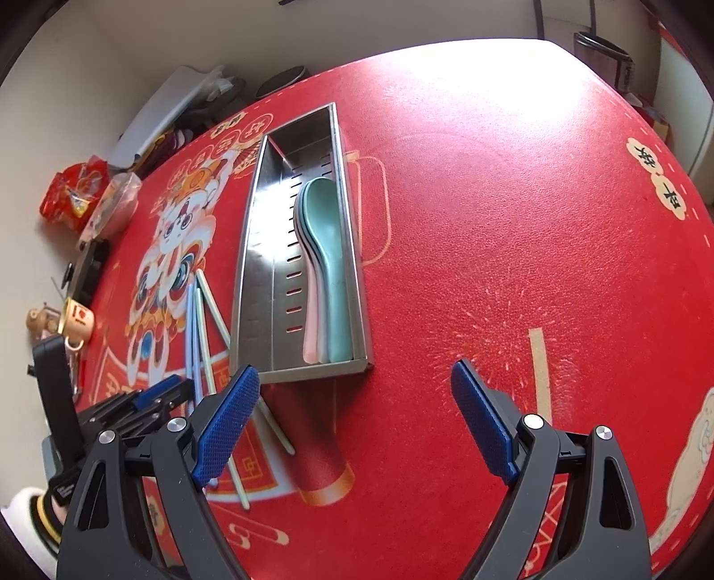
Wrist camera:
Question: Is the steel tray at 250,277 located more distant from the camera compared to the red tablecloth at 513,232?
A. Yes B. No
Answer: A. Yes

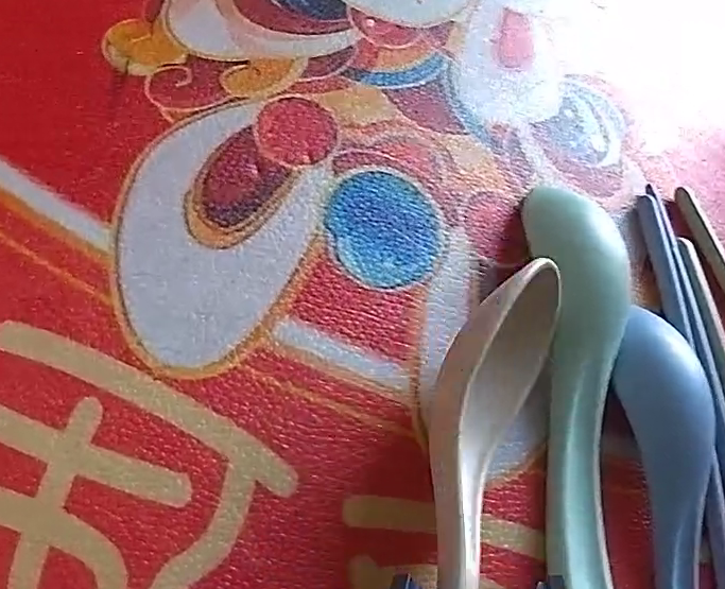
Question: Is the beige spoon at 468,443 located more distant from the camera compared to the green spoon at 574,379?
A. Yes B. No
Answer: B. No

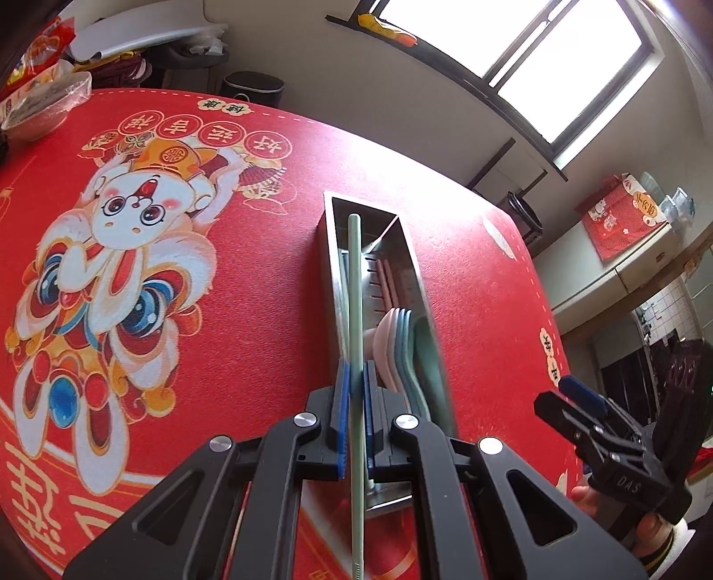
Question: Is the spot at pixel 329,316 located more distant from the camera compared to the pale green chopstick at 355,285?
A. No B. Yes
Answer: B. Yes

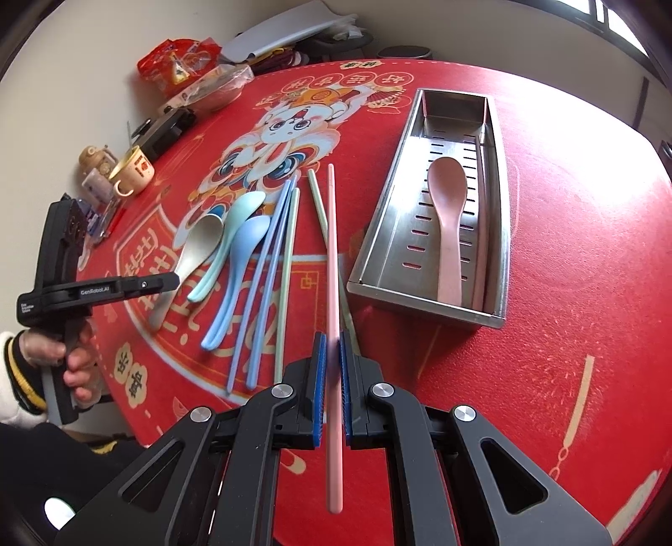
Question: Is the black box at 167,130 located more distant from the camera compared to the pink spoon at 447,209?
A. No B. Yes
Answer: B. Yes

